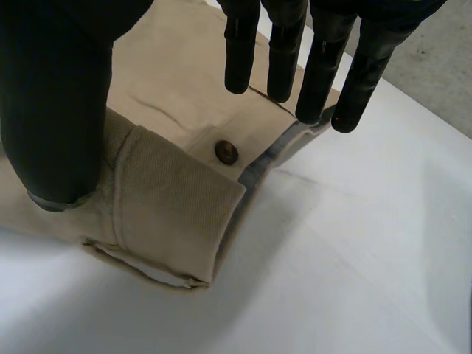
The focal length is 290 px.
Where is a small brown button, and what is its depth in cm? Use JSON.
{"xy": [226, 153], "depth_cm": 20.9}
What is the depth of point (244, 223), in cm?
19.3
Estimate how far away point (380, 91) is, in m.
0.54
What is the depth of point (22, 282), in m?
0.12
